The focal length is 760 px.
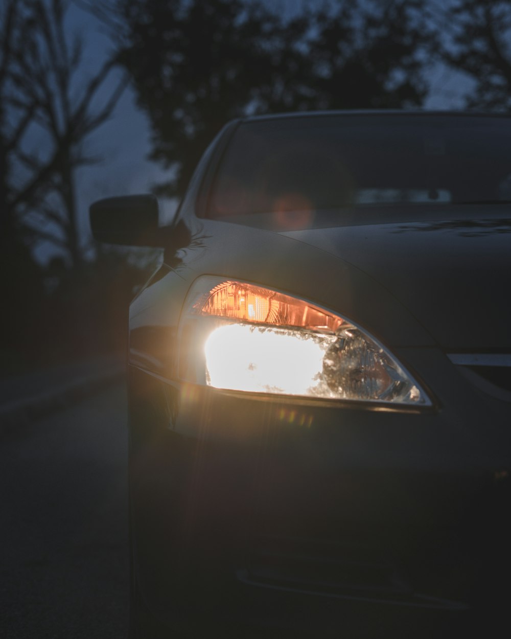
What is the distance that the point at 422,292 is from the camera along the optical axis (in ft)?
5.14

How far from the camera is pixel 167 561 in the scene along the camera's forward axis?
148cm

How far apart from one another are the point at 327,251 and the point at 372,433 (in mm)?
508

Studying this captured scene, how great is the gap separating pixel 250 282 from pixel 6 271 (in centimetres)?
1453

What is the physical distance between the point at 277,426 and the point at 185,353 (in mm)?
308

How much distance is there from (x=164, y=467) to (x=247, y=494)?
7.9 inches

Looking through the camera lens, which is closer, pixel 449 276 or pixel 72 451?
pixel 449 276

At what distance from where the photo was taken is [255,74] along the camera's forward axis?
2264cm

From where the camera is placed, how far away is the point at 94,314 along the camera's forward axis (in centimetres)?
1802

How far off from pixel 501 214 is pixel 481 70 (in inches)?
636

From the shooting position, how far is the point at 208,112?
22.8m

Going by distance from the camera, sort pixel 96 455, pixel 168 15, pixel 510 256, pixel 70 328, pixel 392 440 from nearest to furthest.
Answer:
1. pixel 392 440
2. pixel 510 256
3. pixel 96 455
4. pixel 70 328
5. pixel 168 15

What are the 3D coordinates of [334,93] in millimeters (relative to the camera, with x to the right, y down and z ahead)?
(2441, -6976, 23625)

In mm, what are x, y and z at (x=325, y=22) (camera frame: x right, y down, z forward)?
(2246, -9498, 24422)

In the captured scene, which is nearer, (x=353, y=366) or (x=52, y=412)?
(x=353, y=366)

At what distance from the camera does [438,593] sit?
4.40ft

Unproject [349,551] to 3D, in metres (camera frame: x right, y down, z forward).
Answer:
(0.17, 0.42, 1.40)

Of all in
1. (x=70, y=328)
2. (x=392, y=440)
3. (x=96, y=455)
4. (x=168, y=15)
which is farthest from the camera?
(x=168, y=15)

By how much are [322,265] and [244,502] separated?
21.7 inches

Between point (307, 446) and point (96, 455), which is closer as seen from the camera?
point (307, 446)

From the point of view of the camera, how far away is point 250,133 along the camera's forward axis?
3146 millimetres

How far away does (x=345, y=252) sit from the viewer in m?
1.74

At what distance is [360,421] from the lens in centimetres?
140
